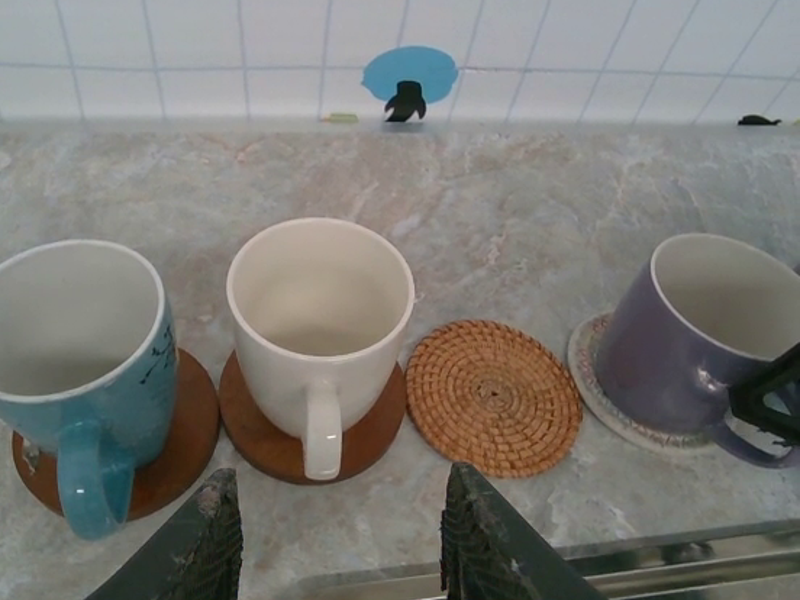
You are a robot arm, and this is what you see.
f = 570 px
What distance lies between the woven coaster at (x=493, y=394) and the tips of the gripper?
A. 1.8 inches B. 5.9 inches C. 3.3 inches D. 10.6 inches
Answer: D.
Which is the shorter reach from the fingertips, the pale round coaster at (x=592, y=384) or the teal cup at (x=68, y=347)?
A. the teal cup B. the pale round coaster
Answer: A.
Would the tool's pointing direction hit within 1.5 inches of the white cup at (x=321, y=310)?
A. No B. Yes
Answer: A.
How far must I translate sideways so my jaws align with the purple cup at (x=697, y=334)?
A. 6.8 inches right B. 6.8 inches left
Answer: A.
How far forward is the white cup at (x=321, y=310), measured from the fingertips along where the gripper points?
A. 7.8 inches B. 12.9 inches
Answer: A.
